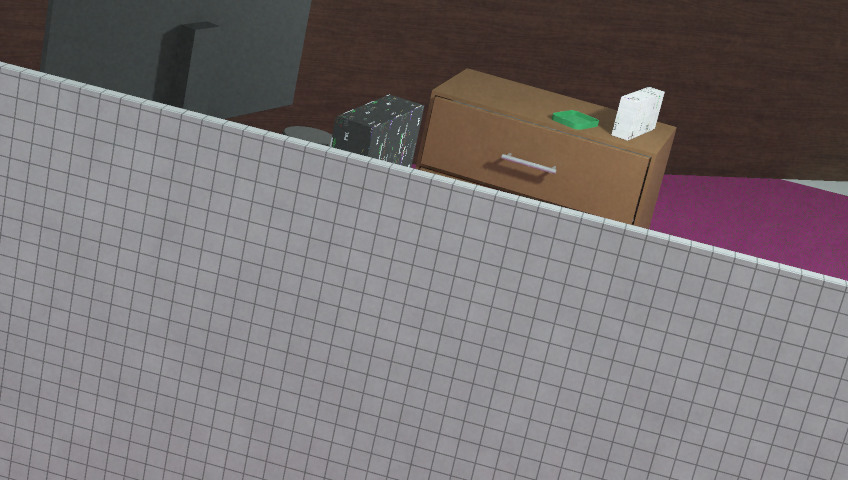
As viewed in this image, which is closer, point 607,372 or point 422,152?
point 607,372

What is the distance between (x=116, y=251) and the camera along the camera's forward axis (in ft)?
5.89

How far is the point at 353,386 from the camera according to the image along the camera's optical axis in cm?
179.1

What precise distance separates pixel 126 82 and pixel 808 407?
38.37 inches

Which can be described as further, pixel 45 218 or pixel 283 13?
pixel 283 13

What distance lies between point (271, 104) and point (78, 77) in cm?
44.8

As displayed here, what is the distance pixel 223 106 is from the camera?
2281mm

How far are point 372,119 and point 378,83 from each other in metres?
3.51

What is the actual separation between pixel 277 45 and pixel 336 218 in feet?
2.23

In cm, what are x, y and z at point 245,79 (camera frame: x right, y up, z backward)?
(-26.2, 23.6, -230.4)

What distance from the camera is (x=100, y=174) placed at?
177.0 centimetres

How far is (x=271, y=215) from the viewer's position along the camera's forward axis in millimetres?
1746

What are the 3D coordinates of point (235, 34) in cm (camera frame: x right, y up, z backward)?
(-27.0, 29.4, -224.3)

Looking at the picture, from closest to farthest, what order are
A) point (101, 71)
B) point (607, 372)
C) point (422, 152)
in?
point (607, 372), point (101, 71), point (422, 152)

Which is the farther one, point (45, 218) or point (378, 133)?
point (378, 133)

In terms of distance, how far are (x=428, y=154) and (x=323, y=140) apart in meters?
1.25

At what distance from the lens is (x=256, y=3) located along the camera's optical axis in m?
2.26

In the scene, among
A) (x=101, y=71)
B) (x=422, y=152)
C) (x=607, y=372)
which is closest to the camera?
(x=607, y=372)

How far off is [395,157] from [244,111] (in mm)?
263

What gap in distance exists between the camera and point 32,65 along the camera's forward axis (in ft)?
16.47

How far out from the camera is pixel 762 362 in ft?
5.54

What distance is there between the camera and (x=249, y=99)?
7.648ft

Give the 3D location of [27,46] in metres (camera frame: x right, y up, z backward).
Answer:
(-1.262, 0.616, -4.989)
